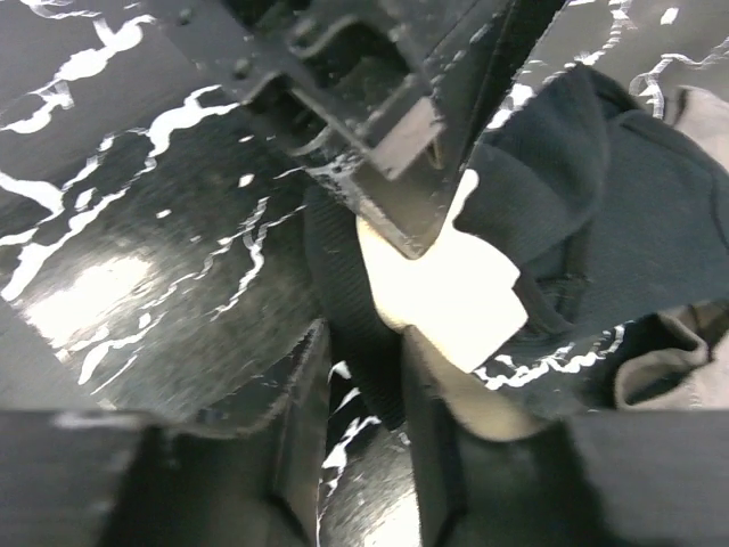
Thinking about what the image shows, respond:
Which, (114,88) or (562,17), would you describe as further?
(562,17)

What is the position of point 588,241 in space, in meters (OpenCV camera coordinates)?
(0.082, -0.014, 0.167)

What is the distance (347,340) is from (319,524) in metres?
0.065

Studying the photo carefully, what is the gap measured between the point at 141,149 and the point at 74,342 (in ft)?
0.220

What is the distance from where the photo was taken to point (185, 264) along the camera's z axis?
0.151 m

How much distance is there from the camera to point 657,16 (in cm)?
21.0

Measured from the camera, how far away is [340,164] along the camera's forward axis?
0.218ft

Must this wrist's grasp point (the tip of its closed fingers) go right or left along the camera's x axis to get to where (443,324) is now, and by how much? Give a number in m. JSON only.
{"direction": "right", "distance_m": 0.026}

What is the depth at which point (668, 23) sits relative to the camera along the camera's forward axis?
0.690 feet

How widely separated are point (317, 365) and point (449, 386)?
1.77 inches

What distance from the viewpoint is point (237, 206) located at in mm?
156

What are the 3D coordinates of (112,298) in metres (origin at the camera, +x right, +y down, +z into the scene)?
(-0.084, 0.006, 0.144)

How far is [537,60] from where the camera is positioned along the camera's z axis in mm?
191

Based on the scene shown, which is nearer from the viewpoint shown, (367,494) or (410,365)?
(410,365)

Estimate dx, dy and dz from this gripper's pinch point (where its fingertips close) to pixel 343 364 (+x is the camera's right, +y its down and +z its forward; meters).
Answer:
(-0.007, 0.011, 0.010)

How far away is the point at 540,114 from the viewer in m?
0.167

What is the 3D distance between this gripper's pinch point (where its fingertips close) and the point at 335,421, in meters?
0.033

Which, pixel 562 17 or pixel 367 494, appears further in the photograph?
pixel 562 17

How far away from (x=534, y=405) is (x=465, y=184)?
9.2 centimetres

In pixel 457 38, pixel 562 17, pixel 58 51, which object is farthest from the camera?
pixel 562 17

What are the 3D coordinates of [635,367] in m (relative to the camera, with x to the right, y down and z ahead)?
(0.111, 0.037, 0.184)

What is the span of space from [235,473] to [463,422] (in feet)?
0.118

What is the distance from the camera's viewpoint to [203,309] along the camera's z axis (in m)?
0.151

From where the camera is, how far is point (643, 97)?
203 mm

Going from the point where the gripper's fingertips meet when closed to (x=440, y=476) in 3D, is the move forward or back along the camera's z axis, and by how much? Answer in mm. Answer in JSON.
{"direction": "back", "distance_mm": 69}

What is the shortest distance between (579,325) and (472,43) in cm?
12.6

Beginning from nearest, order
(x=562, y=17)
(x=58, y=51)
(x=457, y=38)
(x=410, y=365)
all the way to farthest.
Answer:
(x=457, y=38), (x=410, y=365), (x=58, y=51), (x=562, y=17)
